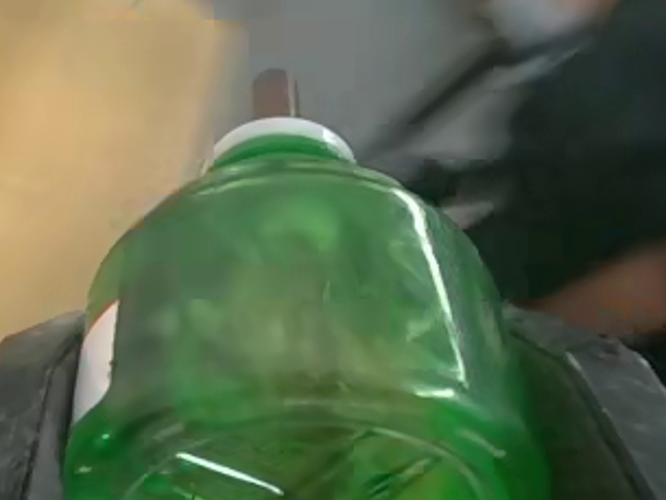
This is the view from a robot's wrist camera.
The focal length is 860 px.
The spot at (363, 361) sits 0.068 metres from the camera.
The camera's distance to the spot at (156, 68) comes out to 0.451 metres.
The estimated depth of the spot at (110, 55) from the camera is 0.430 metres.
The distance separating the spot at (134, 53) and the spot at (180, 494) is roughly 0.404 metres.
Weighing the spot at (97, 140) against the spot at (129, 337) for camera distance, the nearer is the spot at (129, 337).
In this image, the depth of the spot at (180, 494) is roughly 0.072 metres.
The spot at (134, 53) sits 0.446 metres from the camera.
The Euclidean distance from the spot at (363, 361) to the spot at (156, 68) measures 0.408 metres.
